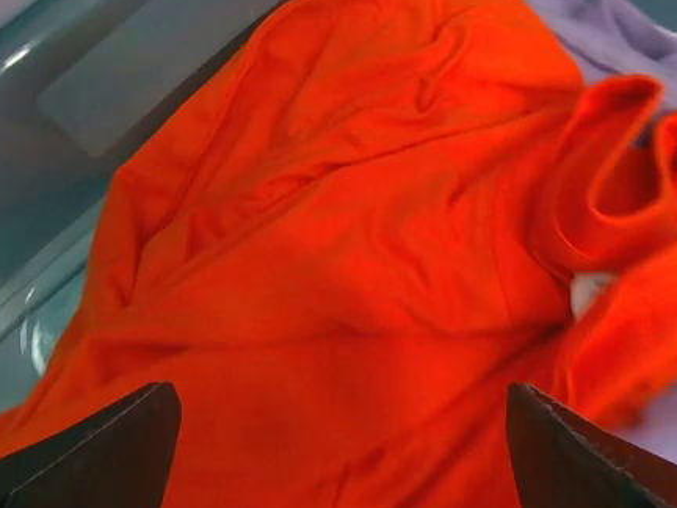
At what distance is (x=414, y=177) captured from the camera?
0.804 ft

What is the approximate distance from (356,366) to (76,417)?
0.305ft

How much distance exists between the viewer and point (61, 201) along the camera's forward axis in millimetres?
252

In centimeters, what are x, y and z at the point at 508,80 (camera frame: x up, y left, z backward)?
(7.5, -7.5, -26.8)

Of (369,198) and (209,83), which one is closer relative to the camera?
(369,198)

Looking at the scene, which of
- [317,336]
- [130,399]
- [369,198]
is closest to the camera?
[130,399]

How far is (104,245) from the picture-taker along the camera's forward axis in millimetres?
252

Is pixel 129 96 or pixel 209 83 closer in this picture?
pixel 129 96

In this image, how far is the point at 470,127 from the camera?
259mm

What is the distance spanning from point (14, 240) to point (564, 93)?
235 mm

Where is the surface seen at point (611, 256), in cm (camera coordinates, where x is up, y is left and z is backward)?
(-0.1, -9.5, -20.7)

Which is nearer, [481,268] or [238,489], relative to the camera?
[238,489]

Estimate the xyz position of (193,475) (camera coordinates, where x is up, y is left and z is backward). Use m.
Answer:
(-0.074, 0.048, -0.201)

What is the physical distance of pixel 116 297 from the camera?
0.776ft

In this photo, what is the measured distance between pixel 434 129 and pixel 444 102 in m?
0.016

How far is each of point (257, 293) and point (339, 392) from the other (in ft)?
0.148

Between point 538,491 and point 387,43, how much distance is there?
0.695 ft

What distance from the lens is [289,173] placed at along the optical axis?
248mm

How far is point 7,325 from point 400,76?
0.197 meters

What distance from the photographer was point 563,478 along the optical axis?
3.97 inches

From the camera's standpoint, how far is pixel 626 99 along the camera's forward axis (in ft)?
0.752

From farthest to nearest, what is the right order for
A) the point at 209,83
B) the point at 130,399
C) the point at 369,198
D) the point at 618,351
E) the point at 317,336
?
1. the point at 209,83
2. the point at 369,198
3. the point at 317,336
4. the point at 618,351
5. the point at 130,399

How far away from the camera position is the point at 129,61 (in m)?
0.233
